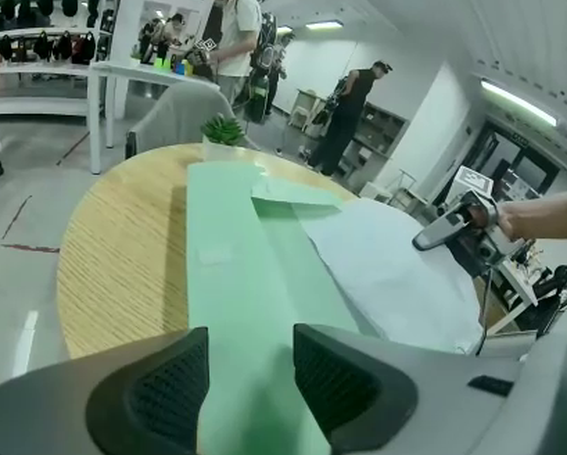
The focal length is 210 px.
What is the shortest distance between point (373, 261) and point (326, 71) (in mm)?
5059

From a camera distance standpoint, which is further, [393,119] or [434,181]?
[434,181]

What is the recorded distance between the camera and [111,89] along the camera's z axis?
1.166 metres

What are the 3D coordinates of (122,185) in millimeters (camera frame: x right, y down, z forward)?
(-196, -54, 209)

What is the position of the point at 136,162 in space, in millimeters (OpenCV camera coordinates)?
(-215, -98, 256)

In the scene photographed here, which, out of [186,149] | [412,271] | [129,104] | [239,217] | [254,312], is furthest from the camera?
[129,104]

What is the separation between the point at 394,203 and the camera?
144.58 inches

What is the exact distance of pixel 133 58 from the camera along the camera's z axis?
0.891 meters

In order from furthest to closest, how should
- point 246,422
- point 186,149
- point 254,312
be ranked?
point 186,149 > point 254,312 > point 246,422

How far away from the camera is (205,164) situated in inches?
10.22

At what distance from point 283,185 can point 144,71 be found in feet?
4.203

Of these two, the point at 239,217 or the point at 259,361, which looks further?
the point at 239,217

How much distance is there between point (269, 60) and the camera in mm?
1262

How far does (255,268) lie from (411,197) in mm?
4028

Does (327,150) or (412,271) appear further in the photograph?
(327,150)

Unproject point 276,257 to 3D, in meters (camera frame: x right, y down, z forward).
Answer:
(-0.007, 0.032, 0.226)

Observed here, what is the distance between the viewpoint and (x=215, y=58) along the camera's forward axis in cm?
109.1

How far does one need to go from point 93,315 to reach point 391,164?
3.750 m

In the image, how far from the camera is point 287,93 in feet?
15.831

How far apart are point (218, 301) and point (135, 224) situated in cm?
12.9

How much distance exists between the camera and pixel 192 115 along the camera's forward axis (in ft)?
2.438

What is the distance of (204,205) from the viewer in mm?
193

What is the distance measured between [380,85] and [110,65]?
150.01 inches
